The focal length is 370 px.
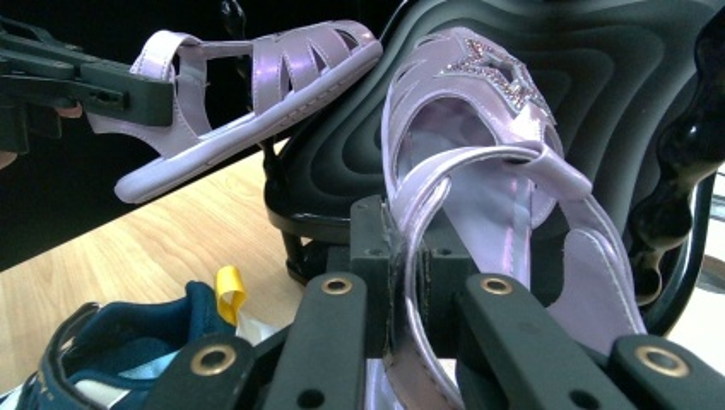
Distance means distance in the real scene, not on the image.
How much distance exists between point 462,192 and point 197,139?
0.472 ft

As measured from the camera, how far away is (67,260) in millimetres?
421

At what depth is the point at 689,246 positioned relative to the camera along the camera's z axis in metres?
0.168

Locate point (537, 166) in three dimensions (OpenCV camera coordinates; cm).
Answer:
(5.5, -1.2, 11.4)

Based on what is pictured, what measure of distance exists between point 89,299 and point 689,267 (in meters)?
0.468

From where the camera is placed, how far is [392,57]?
0.333 metres

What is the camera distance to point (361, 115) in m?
0.318

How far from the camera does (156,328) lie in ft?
0.800

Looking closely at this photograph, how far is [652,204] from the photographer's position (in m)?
0.118

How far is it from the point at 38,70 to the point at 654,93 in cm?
32.4

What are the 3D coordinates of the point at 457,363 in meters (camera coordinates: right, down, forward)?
(0.019, 0.032, 0.075)

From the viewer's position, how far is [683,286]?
0.162 metres

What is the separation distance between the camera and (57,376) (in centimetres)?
19.4

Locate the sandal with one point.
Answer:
[479, 146]

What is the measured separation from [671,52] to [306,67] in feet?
0.726

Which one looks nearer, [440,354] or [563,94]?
[440,354]

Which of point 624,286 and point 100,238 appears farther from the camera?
point 100,238

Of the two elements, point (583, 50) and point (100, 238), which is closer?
point (583, 50)
